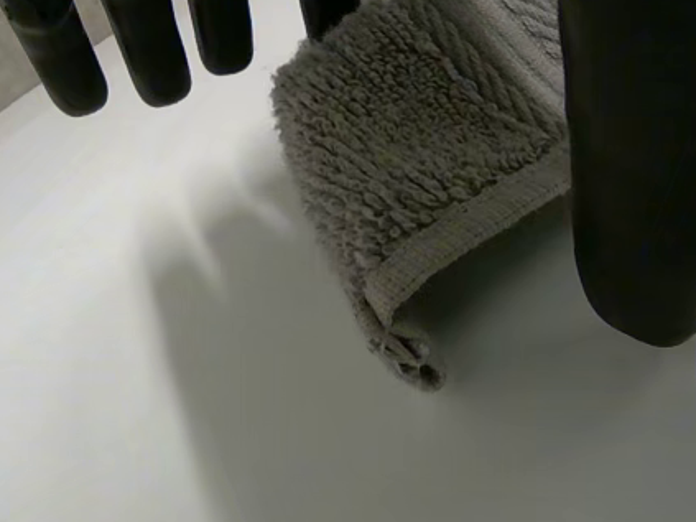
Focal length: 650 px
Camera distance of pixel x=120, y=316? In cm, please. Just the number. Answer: 18.6
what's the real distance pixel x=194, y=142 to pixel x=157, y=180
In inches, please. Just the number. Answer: 0.9
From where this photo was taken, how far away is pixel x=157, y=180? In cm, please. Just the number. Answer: 25.0
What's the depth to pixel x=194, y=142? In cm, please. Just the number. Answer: 26.1
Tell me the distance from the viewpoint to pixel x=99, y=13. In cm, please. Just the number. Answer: 58.6
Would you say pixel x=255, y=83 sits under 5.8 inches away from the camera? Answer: No.
